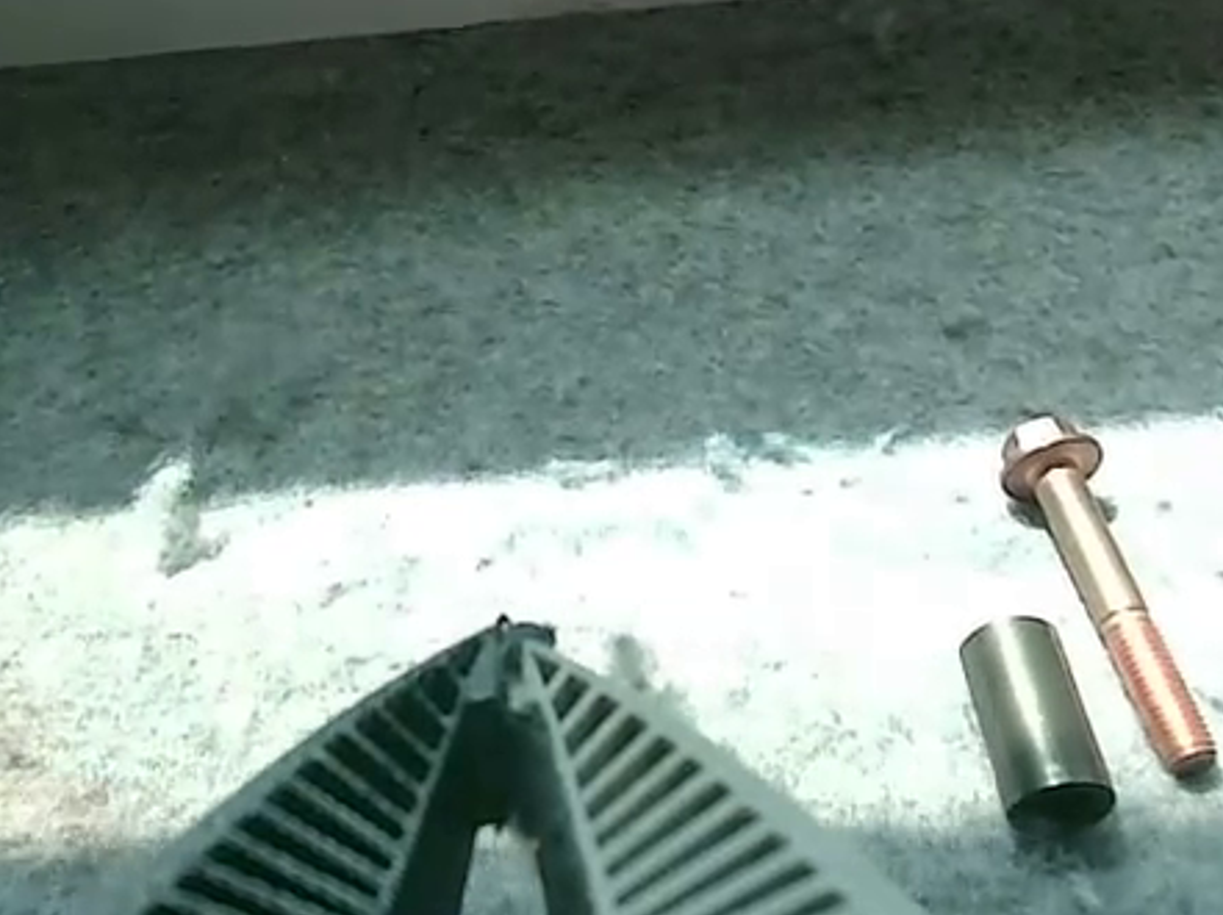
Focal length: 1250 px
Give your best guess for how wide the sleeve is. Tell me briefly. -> The sleeve has a width of 0.017 metres.
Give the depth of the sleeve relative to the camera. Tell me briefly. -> The range from the camera to the sleeve is 0.211 metres.
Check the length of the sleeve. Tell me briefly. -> In the real world, the longest dimension of the sleeve is about 0.036 metres.
